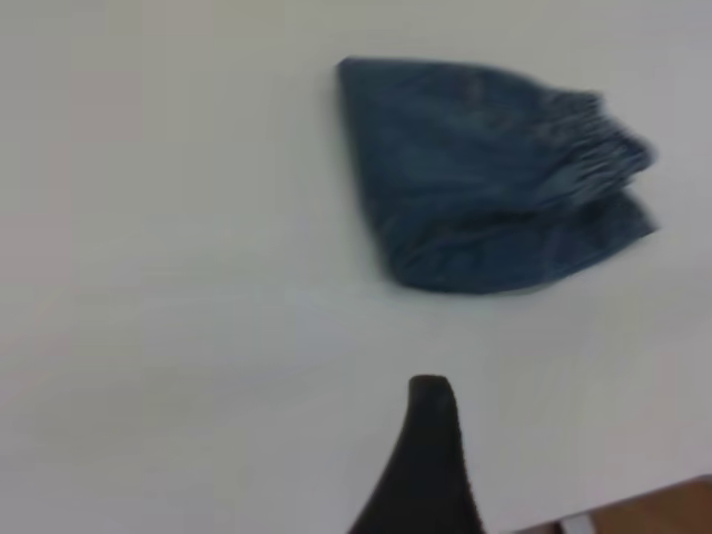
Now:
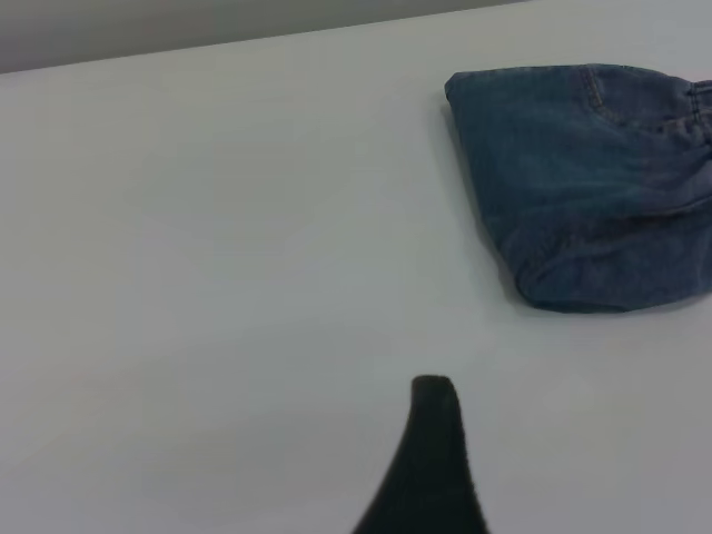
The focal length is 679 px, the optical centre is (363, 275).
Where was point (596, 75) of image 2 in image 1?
[476, 75]
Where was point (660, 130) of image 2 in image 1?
[525, 134]
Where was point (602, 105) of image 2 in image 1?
[480, 104]
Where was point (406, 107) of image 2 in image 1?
[301, 85]
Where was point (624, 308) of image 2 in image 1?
[481, 292]
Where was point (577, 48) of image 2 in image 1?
[464, 43]
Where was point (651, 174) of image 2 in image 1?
[514, 174]
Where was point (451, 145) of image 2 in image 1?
[341, 127]
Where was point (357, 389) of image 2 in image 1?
[238, 357]
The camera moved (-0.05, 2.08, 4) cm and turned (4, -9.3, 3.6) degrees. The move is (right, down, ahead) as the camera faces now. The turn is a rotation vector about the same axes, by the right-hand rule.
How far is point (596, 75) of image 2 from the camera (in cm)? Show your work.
Match in image 1: (476, 75)
Lens distortion: small
Without the rotation = (476, 75) rotated by (-4, 9.3, -3.6) degrees = (578, 109)
Disparity in y = 109 - 75 = 34 px
Pixels from centre = 109 - 275 = -166 px
Depth = (focal length * move down - pixels from centre * move ahead) / disparity = (679 * 2.08 - (-166) * 4) / 34 = (1412.32 - (-664)) / 34 = 2076.32 / 34 = 61.1 cm
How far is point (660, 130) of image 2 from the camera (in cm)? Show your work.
Match in image 1: (525, 134)
Lens distortion: small
Without the rotation = (525, 134) rotated by (-4, 9.3, -3.6) degrees = (636, 163)
Disparity in y = 163 - 130 = 33 px
Pixels from centre = 163 - 275 = -112 px
Depth = (focal length * move down - pixels from centre * move ahead) / disparity = (679 * 2.08 - (-112) * 4) / 33 = (1412.32 - (-448)) / 33 = 1860.32 / 33 = 56.4 cm
